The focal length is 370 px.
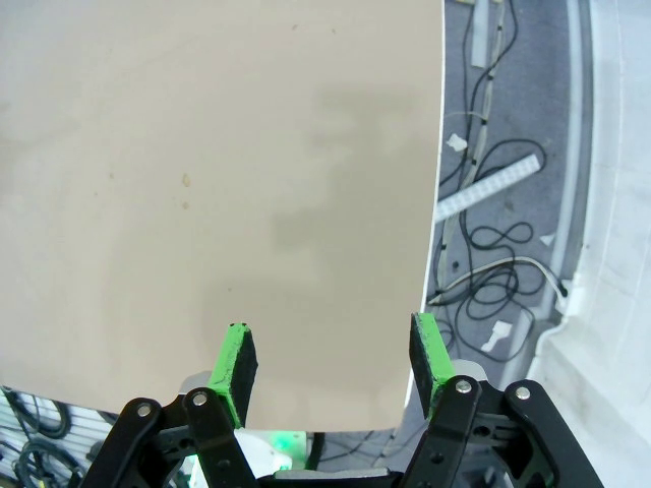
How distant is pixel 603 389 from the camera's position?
928 millimetres

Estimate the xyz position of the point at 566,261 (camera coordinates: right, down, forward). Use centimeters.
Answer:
(100.0, 4.6, 131.3)

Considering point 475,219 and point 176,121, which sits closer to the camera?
point 176,121

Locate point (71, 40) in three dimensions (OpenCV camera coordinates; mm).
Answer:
(-250, -207, 256)

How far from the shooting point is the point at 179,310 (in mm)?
344

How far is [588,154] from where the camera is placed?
1148 mm

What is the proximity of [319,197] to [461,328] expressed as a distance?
1265mm

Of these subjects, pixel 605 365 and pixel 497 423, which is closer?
pixel 497 423

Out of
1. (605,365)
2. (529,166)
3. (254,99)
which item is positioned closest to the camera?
(254,99)

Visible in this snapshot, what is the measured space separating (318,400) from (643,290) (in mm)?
1094

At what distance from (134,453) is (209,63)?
0.298 metres

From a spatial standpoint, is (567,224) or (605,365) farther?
(567,224)

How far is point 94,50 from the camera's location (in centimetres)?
26.3

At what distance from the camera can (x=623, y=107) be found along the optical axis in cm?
91.7

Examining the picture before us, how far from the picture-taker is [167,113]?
28.8 centimetres

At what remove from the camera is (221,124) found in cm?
29.5

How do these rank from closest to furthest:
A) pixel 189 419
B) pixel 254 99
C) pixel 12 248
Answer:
pixel 189 419 → pixel 254 99 → pixel 12 248

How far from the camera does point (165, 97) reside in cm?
28.4

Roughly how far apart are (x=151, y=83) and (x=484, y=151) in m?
1.188

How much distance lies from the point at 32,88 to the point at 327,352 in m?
0.420

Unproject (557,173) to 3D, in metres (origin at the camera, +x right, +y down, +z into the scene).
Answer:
(0.908, -0.304, 1.226)

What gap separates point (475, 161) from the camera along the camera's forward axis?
1210mm

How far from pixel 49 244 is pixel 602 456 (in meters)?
1.487
